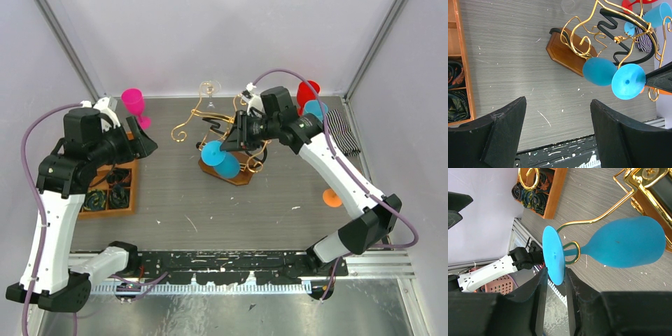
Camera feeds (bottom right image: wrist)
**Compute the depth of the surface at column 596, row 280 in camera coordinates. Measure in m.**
About 0.452 m

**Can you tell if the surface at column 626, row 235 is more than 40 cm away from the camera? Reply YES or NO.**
NO

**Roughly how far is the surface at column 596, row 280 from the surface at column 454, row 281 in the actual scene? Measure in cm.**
About 48.3 cm

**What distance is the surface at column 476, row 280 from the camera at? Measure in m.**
About 0.475 m

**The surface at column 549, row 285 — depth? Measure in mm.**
About 628 mm

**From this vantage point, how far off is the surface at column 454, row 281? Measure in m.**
About 0.466 m

